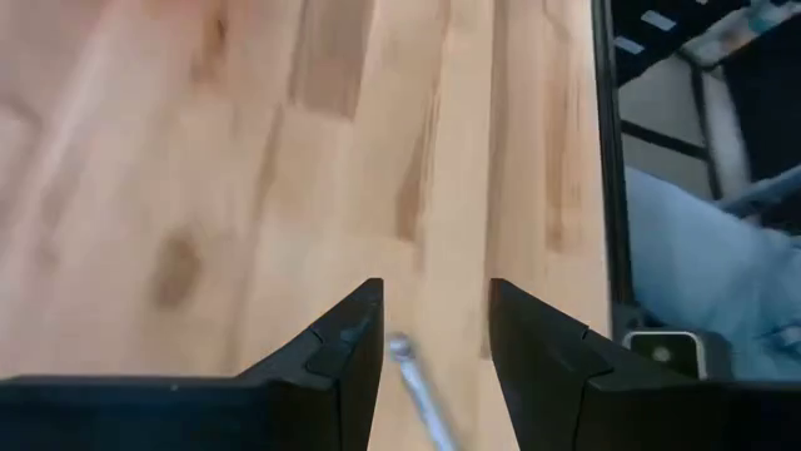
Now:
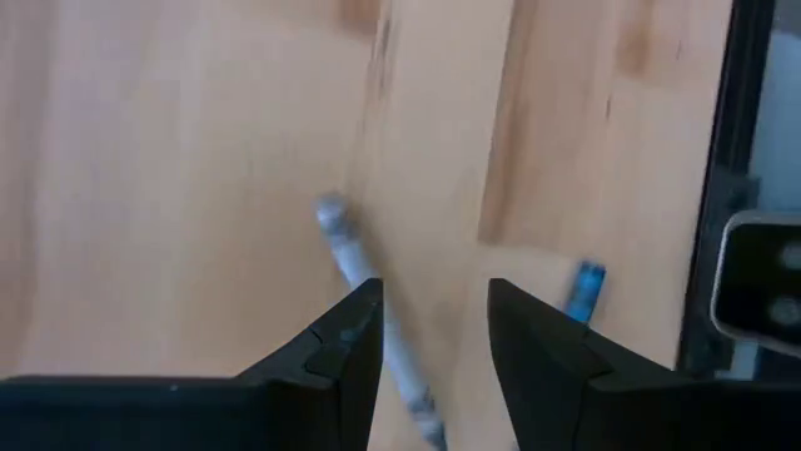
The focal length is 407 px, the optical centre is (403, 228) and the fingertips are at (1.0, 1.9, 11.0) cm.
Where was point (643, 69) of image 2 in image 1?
[561, 248]
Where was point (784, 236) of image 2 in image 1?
[655, 344]
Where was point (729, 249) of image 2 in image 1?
[631, 346]
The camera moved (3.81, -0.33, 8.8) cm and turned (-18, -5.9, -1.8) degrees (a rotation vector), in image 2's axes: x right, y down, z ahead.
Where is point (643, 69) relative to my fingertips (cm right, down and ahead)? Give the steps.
In image 1: (561, 248)
Lens distortion: small
Corrected for the turn = (561, 248) rotated by (18, 5.9, 1.8) degrees = (619, 121)
Parallax in y = 121 − 69 = 52 px
Pixels from centre = 121 − 228 = -107 px
Depth = (focal length × move down − pixels from centre × move ahead) / parallax = (407 × (-0.33) − (-107) × 8.8) / 52 = (-134.31 − (-941.6)) / 52 = 807.29 / 52 = 15.5 cm
Right of the camera ≈ 9.3 cm
Down from the camera ≈ -6.1 cm
Offset = (right, down, depth) − fingertips = (9.3, -6.1, 15.5) − (1.0, 1.9, 11.0) = (8.3, -8.0, 4.5) cm
Is that point where the fingertips would close? no
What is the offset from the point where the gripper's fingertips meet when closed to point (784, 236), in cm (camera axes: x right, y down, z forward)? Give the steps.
In image 1: (655, 344)
Lens distortion: small
Corrected for the turn = (655, 344) rotated by (18, 5.9, 1.8) degrees = (703, 225)
Parallax in x = 703 − 784 = -81 px
Pixels from centre = 703 − 403 = 300 px
Depth = (focal length × move right − pixels from centre × move ahead) / parallax = (407 × 3.81 − 300 × 8.8) / (-81) = (1550.67 − 2640) / (-81) = -1089.33 / (-81) = 13.4 cm
Right of the camera ≈ 12.7 cm
Down from the camera ≈ 0.2 cm
Offset = (right, down, depth) − fingertips = (12.7, 0.2, 13.4) − (1.0, 1.9, 11.0) = (11.7, -1.7, 2.4) cm
Is that point where the fingertips would close? no
